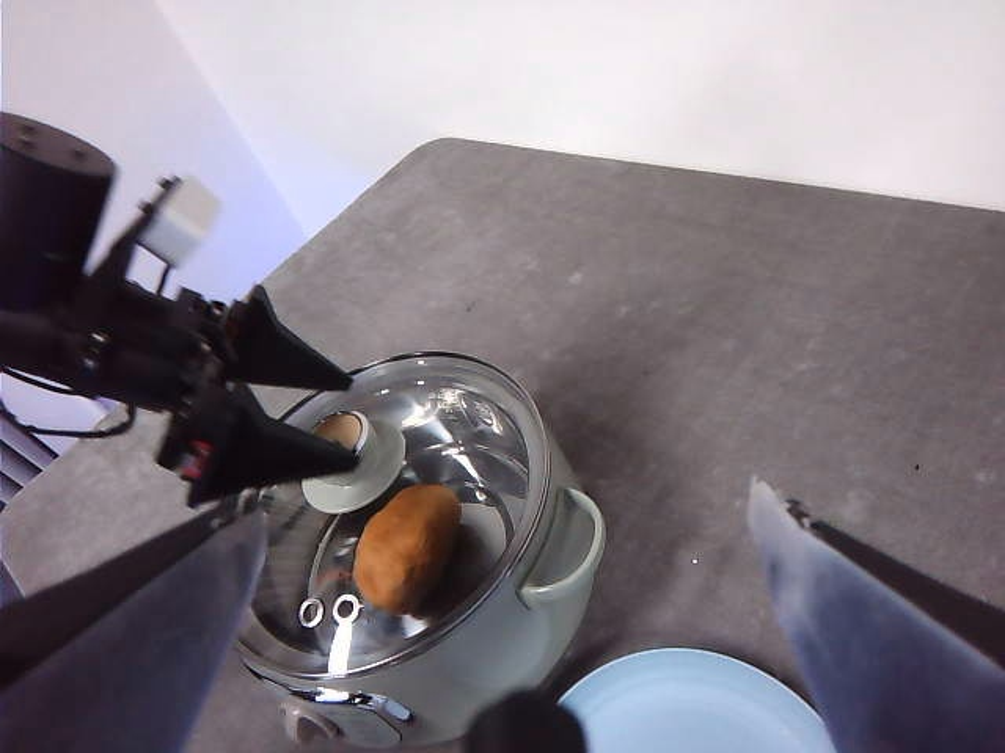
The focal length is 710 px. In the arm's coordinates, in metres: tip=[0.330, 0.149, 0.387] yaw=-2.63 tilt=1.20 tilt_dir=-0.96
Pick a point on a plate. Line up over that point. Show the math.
Plate: pixel (665, 698)
Where the gripper would land: below the image
Gap right in the image ≈ 0.007 m
Gap up in the image ≈ 0.106 m
Image right, in the arm's axes = (cos(yaw), sin(yaw)) = (cos(-2.63), sin(-2.63)) = (-0.872, -0.490)
Image up, in the arm's axes = (-sin(yaw), cos(yaw)) = (0.490, -0.872)
Move = gap right × image right + gap up × image up = 0.007 × (-0.872, -0.490) + 0.106 × (0.490, -0.872) = (0.046, -0.096) m
Goal = tip + move = (0.330, 0.149) + (0.046, -0.096) = (0.376, 0.053) m
Distance to move = √(0.046² + (-0.096)²) = 0.106 m
Lined up already (within 0.02 m)? 0.106 ≥ 0.02, so no
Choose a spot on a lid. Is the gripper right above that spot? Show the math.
Lid: pixel (465, 419)
Where the gripper would land: below the image
Gap right in the image ≈ -0.106 m
Gap up in the image ≈ 0.288 m
Image right, in the arm's axes = (cos(yaw), sin(yaw)) = (cos(-2.63), sin(-2.63)) = (-0.872, -0.490)
Image up, in the arm's axes = (-sin(yaw), cos(yaw)) = (0.490, -0.872)
Move = gap right × image right + gap up × image up = -0.106 × (-0.872, -0.490) + 0.288 × (0.490, -0.872) = (0.234, -0.199) m
Goal = tip + move = (0.330, 0.149) + (0.234, -0.199) = (0.564, -0.050) m
Distance to move = √(0.234² + (-0.199)²) = 0.307 m
Lined up (within 0.02 m)? 0.307 ≥ 0.02, so no
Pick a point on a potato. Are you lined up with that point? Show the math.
Potato: pixel (405, 542)
Where the gripper would land: below the image
Gap right in the image ≈ -0.144 m
Gap up in the image ≈ 0.190 m
Image right, in the arm's axes = (cos(yaw), sin(yaw)) = (cos(-2.63), sin(-2.63)) = (-0.872, -0.490)
Image up, in the arm's axes = (-sin(yaw), cos(yaw)) = (0.490, -0.872)
Move = gap right × image right + gap up × image up = -0.144 × (-0.872, -0.490) + 0.190 × (0.490, -0.872) = (0.219, -0.095) m
Goal = tip + move = (0.330, 0.149) + (0.219, -0.095) = (0.549, 0.054) m
Distance to move = √(0.219² + (-0.095)²) = 0.239 m
Lined up (within 0.02 m)? 0.239 ≥ 0.02, so no
